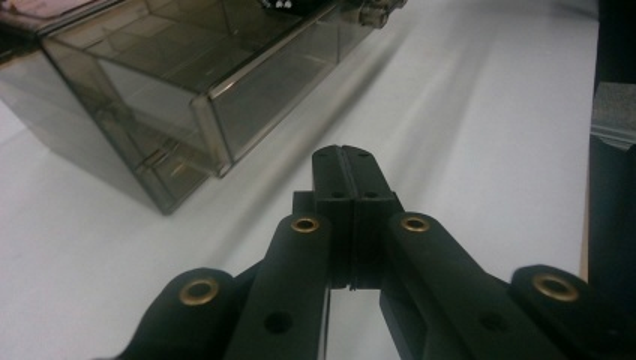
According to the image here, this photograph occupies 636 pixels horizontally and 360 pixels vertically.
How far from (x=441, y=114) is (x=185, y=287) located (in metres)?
0.21

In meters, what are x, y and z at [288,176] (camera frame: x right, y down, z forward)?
(-0.017, -0.002, 0.197)

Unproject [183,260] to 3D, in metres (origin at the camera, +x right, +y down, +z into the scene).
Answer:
(-0.067, 0.041, 0.164)

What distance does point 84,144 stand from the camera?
168mm

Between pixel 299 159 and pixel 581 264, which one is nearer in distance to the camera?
pixel 581 264

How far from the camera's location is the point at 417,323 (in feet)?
0.21

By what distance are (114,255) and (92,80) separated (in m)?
0.09

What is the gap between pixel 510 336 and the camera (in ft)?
0.15

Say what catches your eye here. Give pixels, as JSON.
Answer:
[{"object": "box", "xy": [186, 83]}]

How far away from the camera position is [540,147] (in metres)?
0.20

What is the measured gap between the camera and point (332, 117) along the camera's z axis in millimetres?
231

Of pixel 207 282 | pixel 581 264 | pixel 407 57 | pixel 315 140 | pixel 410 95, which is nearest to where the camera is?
pixel 207 282

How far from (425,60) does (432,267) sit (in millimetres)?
250

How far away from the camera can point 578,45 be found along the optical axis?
10.64 inches

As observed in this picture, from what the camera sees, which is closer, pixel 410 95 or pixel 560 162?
pixel 560 162

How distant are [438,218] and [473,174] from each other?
0.129ft

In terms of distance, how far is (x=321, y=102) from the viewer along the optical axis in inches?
9.58

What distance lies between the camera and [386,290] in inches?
3.26
